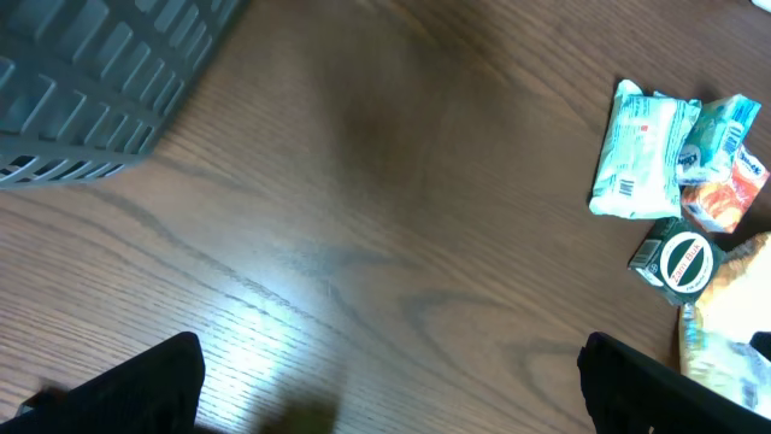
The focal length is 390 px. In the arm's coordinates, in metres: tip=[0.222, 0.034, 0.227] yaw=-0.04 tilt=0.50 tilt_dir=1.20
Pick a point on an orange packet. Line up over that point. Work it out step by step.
Orange packet: pixel (716, 200)
Spot straight below the gripper: (337, 260)
Gap right in the picture ≈ 0.340 m
Gap up in the picture ≈ 0.058 m
Picture right, in the arm's axes = (cos(yaw), sin(yaw)) = (cos(-0.04), sin(-0.04)) = (0.999, -0.040)
Picture up, in the arm's axes = (-sin(yaw), cos(yaw)) = (0.040, 0.999)
Move = gap right · picture right + gap up · picture up = 0.340 · (0.999, -0.040) + 0.058 · (0.040, 0.999) = (0.342, 0.044) m
Target = tip + move = (0.222, 0.034) + (0.342, 0.044) = (0.564, 0.078) m
Length of the move = √(0.342² + 0.044²) = 0.345 m
Already lined up (within 0.02 m)? 0.345 ≥ 0.02, so no
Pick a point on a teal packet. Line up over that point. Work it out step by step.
Teal packet: pixel (724, 124)
Spot straight below the gripper: (337, 260)
Gap right in the picture ≈ 0.321 m
Gap up in the picture ≈ 0.120 m
Picture right, in the arm's axes = (cos(yaw), sin(yaw)) = (cos(-0.04), sin(-0.04)) = (0.999, -0.040)
Picture up, in the arm's axes = (-sin(yaw), cos(yaw)) = (0.040, 0.999)
Move = gap right · picture right + gap up · picture up = 0.321 · (0.999, -0.040) + 0.120 · (0.040, 0.999) = (0.325, 0.107) m
Target = tip + move = (0.222, 0.034) + (0.325, 0.107) = (0.547, 0.141) m
Length of the move = √(0.325² + 0.107²) = 0.342 m
Already lined up (within 0.02 m)? 0.342 ≥ 0.02, so no
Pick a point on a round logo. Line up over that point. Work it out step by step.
Round logo: pixel (687, 264)
Spot straight below the gripper: (337, 260)
Gap right in the picture ≈ 0.317 m
Gap up in the picture ≈ -0.002 m
Picture right, in the arm's axes = (cos(yaw), sin(yaw)) = (cos(-0.04), sin(-0.04)) = (0.999, -0.040)
Picture up, in the arm's axes = (-sin(yaw), cos(yaw)) = (0.040, 0.999)
Move = gap right · picture right + gap up · picture up = 0.317 · (0.999, -0.040) + (-0.002) · (0.040, 0.999) = (0.317, -0.015) m
Target = tip + move = (0.222, 0.034) + (0.317, -0.015) = (0.539, 0.019) m
Length of the move = √(0.317² + (-0.015)²) = 0.317 m
Already lined up (within 0.02 m)? 0.317 ≥ 0.02, so no
